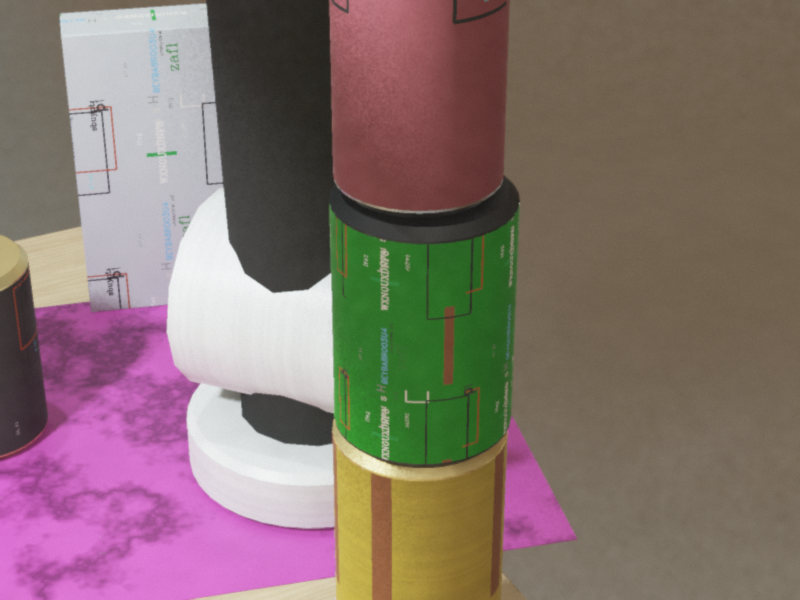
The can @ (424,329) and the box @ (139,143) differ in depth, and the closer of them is the can.
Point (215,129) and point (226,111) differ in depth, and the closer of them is point (226,111).
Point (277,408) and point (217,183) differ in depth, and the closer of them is point (277,408).
